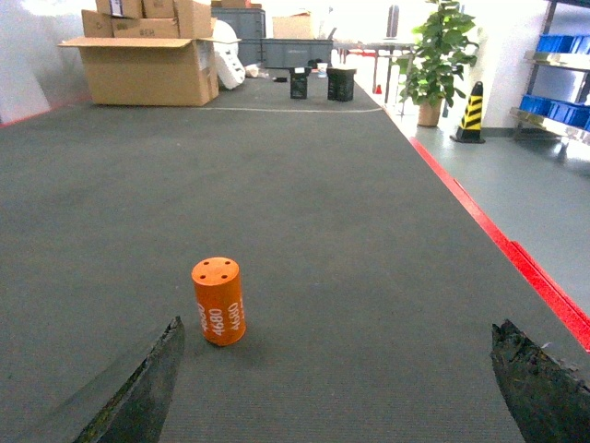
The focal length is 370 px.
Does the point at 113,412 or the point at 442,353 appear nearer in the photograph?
the point at 113,412

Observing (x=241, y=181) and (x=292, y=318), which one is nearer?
(x=292, y=318)

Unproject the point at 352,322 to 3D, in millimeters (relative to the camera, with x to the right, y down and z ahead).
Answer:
(57, 101, 402)

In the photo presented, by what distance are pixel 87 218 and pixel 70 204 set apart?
8.1cm

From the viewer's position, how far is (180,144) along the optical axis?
1018 millimetres

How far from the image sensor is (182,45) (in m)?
1.291

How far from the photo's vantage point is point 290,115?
1.352 metres

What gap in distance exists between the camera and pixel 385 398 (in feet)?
1.049

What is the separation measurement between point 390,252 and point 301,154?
0.487 m

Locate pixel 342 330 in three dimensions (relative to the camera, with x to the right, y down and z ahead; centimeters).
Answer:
(4.5, 10.7, 39.1)

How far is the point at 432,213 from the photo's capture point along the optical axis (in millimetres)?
653

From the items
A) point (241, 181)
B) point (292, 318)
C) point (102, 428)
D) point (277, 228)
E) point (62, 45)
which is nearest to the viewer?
point (102, 428)

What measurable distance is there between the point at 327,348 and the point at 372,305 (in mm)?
85

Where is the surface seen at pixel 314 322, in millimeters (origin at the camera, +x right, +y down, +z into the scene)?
(16, 101, 402)

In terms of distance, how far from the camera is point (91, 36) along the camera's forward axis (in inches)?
55.89

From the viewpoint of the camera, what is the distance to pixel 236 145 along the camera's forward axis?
3.331ft

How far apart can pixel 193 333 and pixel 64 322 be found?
0.476 ft

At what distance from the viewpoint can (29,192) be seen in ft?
2.344

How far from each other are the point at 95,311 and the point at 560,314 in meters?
0.529

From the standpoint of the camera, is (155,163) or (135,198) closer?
(135,198)

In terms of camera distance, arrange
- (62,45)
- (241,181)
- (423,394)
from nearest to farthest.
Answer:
(423,394) → (241,181) → (62,45)

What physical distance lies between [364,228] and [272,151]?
1.496 feet

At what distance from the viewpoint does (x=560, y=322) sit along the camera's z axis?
15.88 inches
